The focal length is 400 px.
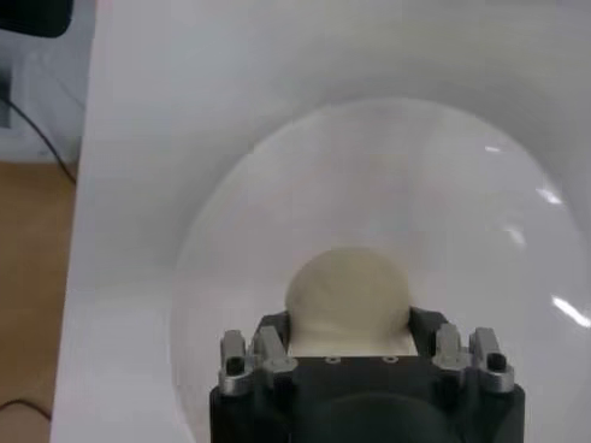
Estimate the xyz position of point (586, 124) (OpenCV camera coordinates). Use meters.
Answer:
(0.241, -0.081, 0.306)

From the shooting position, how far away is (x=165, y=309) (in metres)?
0.281

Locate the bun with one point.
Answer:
[347, 301]

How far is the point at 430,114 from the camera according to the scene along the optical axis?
268 millimetres

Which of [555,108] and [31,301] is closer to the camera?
[555,108]

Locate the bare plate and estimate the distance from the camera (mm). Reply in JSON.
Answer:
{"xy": [488, 228], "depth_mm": 291}

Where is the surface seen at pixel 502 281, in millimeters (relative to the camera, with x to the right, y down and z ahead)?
(162, 47, 294)

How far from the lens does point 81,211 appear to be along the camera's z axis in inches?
10.88

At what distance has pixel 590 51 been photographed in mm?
304

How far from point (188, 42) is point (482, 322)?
0.974ft

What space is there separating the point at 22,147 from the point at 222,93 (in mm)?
694

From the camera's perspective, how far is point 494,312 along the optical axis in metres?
0.296

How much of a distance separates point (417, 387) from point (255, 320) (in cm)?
15.5

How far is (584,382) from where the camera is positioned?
29.6cm

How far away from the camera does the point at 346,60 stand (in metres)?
0.289

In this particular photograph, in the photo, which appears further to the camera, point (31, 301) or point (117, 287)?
point (31, 301)

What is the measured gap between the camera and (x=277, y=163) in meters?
0.265

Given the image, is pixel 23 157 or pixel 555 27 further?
pixel 23 157

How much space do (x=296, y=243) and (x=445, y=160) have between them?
12.3 cm
